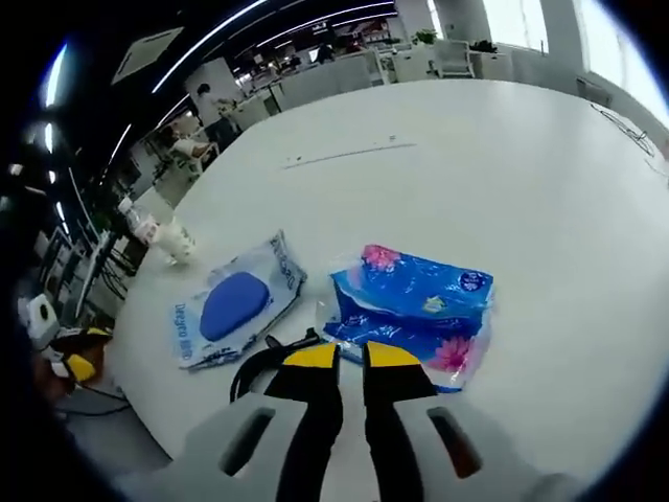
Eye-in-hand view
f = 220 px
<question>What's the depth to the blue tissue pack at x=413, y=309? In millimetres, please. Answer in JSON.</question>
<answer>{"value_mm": 159}</answer>
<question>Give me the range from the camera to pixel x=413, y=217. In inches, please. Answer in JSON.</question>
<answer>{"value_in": 9.7}</answer>
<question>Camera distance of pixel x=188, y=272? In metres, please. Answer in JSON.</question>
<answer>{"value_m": 0.321}</answer>
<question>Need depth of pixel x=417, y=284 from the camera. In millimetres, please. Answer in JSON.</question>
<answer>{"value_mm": 183}</answer>
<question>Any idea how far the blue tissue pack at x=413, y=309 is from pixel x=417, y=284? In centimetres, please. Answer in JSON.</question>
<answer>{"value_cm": 3.0}</answer>
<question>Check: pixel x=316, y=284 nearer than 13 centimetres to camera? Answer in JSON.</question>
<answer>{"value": false}</answer>
